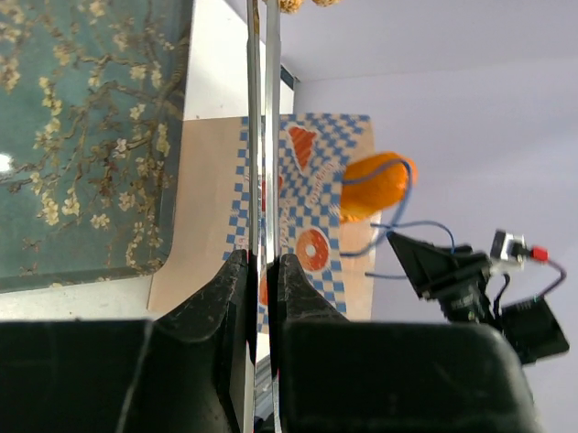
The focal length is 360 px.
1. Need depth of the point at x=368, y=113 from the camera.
About 90.4cm.
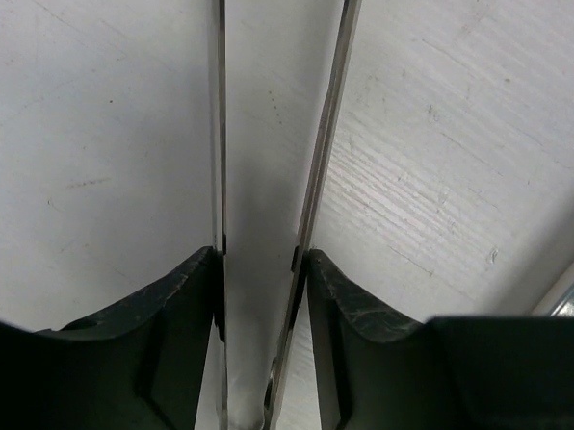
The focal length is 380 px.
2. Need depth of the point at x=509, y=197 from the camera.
About 15.3cm.
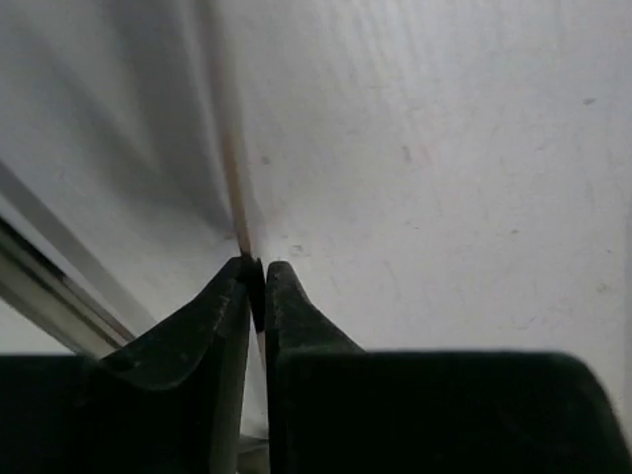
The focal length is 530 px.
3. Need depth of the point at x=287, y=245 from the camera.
About 16.2cm.
